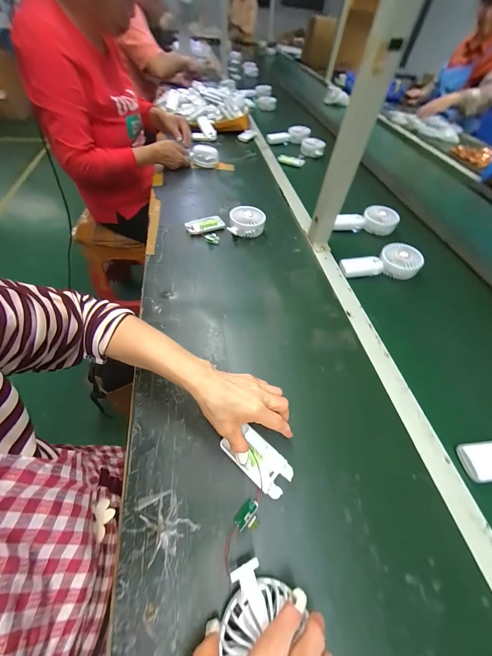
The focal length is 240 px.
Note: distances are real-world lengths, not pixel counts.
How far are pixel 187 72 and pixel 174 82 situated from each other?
8.5 cm

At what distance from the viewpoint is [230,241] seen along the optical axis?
1.987 ft

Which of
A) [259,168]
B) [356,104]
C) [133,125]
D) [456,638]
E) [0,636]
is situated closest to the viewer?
[0,636]

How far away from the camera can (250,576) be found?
24.4cm

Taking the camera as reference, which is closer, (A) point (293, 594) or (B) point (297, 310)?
(A) point (293, 594)

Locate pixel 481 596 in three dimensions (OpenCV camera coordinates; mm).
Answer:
(255, 291, 263)

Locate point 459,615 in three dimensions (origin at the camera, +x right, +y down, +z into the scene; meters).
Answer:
(0.223, 0.299, 0.253)

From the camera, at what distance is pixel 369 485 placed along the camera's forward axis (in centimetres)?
32.4

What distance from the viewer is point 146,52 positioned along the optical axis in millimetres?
1059

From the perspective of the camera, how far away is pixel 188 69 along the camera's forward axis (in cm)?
103.5

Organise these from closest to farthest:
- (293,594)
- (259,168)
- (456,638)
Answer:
(293,594)
(456,638)
(259,168)

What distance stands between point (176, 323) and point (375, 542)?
0.419 meters

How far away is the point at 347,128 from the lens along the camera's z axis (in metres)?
0.454

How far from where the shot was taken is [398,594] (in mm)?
263

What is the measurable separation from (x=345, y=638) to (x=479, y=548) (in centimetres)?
18.7

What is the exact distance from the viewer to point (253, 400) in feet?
0.966

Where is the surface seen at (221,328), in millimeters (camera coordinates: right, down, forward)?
(-45, 2, 451)

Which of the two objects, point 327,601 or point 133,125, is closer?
point 327,601

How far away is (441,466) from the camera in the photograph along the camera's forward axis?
0.335 metres

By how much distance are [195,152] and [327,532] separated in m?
0.965

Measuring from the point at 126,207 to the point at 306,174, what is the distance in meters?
0.662

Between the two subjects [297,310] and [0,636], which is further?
[297,310]

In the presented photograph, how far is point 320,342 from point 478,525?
1.000 ft
